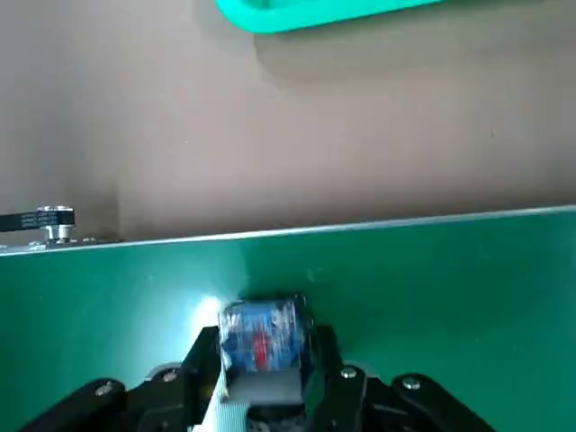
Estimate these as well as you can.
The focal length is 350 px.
distance camera to the surface at (81,17): 26.8 centimetres.
closer: the surface at (455,250) or the surface at (487,112): The surface at (455,250).
far object the surface at (126,255) vs the surface at (260,169): The surface at (260,169).
the surface at (378,31) range from camera: 22.1 centimetres.
the surface at (256,109) z distance from camera: 23.9 centimetres.
line length the surface at (256,109) to the surface at (81,17): 16.2 centimetres.
the surface at (487,112) to the surface at (126,255) dist: 22.3 centimetres.
